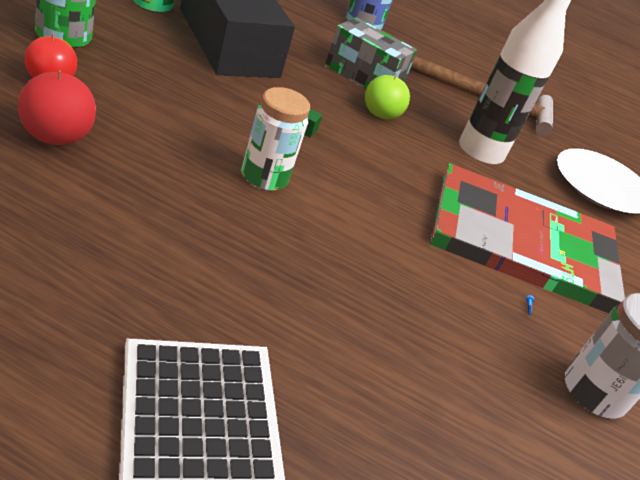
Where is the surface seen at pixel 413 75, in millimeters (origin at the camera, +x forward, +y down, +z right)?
(1270, -284, 162)

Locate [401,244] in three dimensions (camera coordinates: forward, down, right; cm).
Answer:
(89.9, 0.5, 10.0)

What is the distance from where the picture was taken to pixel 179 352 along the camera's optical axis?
2.171 feet

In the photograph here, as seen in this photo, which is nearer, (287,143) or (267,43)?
(287,143)

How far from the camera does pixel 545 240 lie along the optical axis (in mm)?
953

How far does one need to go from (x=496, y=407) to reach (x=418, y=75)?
702mm

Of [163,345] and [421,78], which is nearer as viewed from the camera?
[163,345]

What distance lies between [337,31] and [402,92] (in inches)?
6.49

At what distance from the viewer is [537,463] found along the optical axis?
700 mm

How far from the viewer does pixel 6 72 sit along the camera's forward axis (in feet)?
3.07

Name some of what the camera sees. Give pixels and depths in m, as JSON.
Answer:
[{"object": "jar", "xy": [275, 138], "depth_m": 0.848}, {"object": "book", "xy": [528, 238], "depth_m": 0.946}]

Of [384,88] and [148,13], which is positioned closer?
[384,88]

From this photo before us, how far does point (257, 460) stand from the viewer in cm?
59.8

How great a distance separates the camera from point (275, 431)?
0.63 meters

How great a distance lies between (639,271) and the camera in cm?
100.4

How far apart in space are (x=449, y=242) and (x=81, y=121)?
456mm

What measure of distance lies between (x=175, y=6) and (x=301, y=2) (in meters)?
0.27

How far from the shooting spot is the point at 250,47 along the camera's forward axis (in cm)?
106.9
